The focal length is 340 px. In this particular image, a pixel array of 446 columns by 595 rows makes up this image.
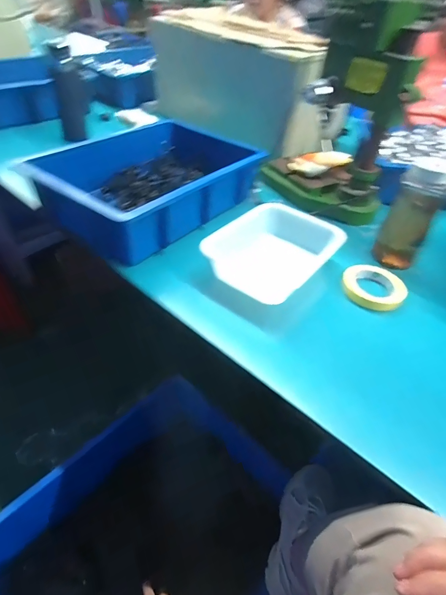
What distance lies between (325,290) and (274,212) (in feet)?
0.626

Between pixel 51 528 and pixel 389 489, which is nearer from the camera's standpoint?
pixel 389 489

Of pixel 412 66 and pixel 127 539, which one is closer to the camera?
pixel 412 66

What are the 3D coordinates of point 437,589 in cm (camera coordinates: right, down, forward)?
(15.4, 21.0, 24.1)

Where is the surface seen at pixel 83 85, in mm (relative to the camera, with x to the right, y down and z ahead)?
(-385, -584, 935)

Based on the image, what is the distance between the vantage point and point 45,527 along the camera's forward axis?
739 mm

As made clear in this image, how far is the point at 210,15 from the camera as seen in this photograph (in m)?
1.171

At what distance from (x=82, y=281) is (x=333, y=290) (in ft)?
4.392

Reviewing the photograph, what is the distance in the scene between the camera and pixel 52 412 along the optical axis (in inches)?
56.94

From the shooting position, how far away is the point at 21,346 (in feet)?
4.705

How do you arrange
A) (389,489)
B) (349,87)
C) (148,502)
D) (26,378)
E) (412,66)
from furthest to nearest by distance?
(26,378)
(148,502)
(349,87)
(412,66)
(389,489)

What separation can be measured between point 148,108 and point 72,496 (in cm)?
124.2

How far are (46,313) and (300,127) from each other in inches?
51.42

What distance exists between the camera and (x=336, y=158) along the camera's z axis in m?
0.877

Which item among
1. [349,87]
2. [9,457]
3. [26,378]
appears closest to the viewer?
[349,87]

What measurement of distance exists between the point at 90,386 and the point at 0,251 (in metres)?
0.711

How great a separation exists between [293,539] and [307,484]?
10.0 centimetres

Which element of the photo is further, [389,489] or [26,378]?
[26,378]

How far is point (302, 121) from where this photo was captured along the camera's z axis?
3.087 feet

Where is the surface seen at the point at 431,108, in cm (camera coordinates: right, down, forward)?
(85.5, -77.7, 137.3)

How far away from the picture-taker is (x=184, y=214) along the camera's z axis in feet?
2.272

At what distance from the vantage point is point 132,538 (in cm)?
74.4

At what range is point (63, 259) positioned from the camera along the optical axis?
1.594m
